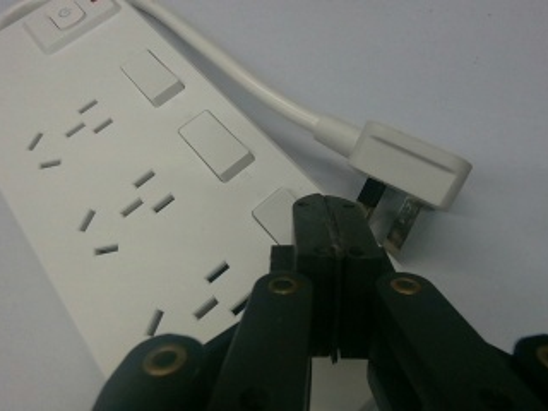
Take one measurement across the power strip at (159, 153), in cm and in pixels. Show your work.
True size: about 8.5 cm
Edge pixels: (24, 230), (235, 110)
Size in pixels = sqrt((235 - 24)^2 + (230 - 110)^2) = 243 px
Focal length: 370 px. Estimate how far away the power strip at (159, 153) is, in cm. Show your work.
Depth = focal length * true size / size in pixels = 370 * 8.5 / 243 = 12.9 cm
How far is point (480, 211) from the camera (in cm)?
14.3
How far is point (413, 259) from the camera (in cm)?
13.8
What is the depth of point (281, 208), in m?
0.122
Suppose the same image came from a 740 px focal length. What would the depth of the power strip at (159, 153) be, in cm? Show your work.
Depth = focal length * true size / size in pixels = 740 * 8.5 / 243 = 25.9 cm
